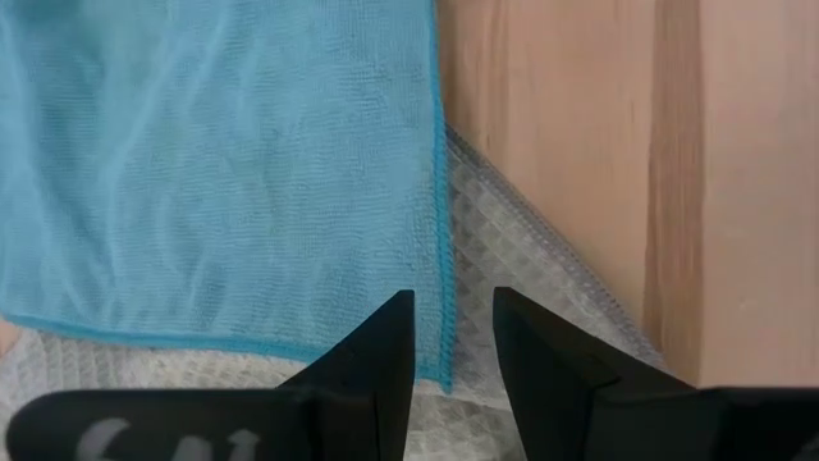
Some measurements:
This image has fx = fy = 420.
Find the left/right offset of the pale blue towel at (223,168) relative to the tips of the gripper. 9 cm left
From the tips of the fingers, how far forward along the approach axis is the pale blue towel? 8 cm
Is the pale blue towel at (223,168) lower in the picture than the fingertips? no
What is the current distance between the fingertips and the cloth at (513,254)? 4 cm
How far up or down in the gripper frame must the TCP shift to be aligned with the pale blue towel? 2 cm up
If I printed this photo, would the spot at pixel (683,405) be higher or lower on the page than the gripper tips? lower
